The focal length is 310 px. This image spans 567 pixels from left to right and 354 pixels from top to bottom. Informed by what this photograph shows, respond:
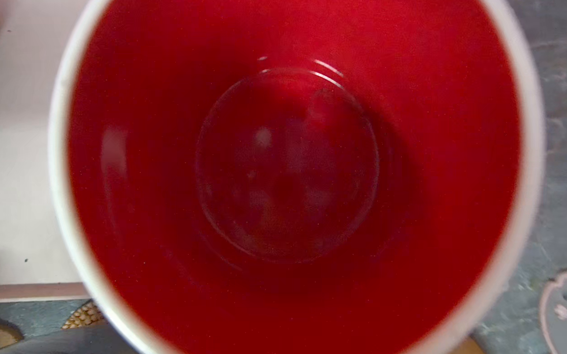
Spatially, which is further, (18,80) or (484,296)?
(18,80)

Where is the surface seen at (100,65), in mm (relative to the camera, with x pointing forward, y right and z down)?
(56, -35, -20)

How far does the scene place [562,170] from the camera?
24.5cm

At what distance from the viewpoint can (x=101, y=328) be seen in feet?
0.754

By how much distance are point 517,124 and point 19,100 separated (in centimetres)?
39.3

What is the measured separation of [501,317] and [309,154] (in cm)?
21.3

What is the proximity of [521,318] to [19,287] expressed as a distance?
0.405 m

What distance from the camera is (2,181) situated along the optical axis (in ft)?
0.929

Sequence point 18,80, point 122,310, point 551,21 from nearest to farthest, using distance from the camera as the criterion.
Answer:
point 122,310
point 551,21
point 18,80

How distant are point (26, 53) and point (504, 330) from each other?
19.08 inches

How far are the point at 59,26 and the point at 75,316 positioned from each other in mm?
264

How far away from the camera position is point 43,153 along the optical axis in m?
0.283

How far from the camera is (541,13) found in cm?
26.0

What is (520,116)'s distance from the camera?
0.050 metres

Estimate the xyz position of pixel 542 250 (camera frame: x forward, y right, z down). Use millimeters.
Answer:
(240, 193, 50)

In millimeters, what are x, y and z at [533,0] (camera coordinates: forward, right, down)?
(262, 218, -145)

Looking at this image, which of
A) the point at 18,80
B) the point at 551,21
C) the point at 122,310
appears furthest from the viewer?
the point at 18,80

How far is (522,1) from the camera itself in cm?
26.3

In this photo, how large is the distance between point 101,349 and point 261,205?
166mm

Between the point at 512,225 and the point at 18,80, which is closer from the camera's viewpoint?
the point at 512,225

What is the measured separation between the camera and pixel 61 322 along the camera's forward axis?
0.265 m

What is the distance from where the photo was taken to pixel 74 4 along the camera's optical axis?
0.983 ft
